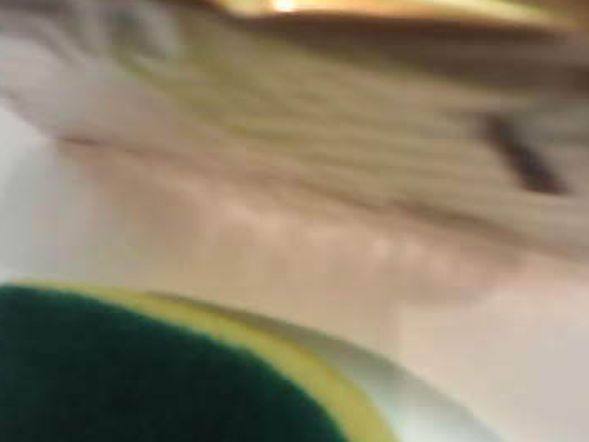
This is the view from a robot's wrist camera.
<question>Find the distance between pixel (30, 374) and the camera.</question>
<answer>85 mm.</answer>
<question>Between pixel (102, 265) and pixel (82, 441), which is at greater depth?</question>
<answer>Pixel (102, 265).</answer>
<question>how far away is pixel (27, 332) from the camera in this shot</question>
<answer>86 mm.</answer>
<question>Looking at this photo, what's the depth of pixel (492, 347)?</question>
<answer>95 mm.</answer>
<question>is pixel (435, 344) closer than 130 mm to the camera
Write 1 for yes and 0 for no.</question>
<answer>1</answer>
<question>Is pixel (111, 385) more than 46 mm from where the picture was taken? Write 1 for yes and 0 for no.</question>
<answer>1</answer>
